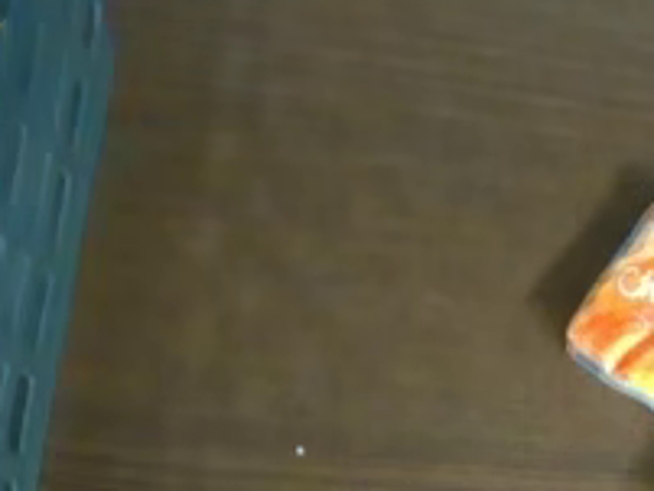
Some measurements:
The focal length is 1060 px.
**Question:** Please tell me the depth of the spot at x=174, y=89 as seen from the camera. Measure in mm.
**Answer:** Seen from the camera, the spot at x=174, y=89 lies at a depth of 467 millimeters.

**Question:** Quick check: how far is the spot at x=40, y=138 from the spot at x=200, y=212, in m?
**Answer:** The Euclidean distance from the spot at x=40, y=138 to the spot at x=200, y=212 measures 0.071 meters.

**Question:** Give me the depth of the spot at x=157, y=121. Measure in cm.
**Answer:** From where the picture was taken, the spot at x=157, y=121 is about 46.4 centimeters away.

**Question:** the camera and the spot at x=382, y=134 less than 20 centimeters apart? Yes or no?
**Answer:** No.

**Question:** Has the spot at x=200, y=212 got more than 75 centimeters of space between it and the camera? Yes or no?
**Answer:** No.

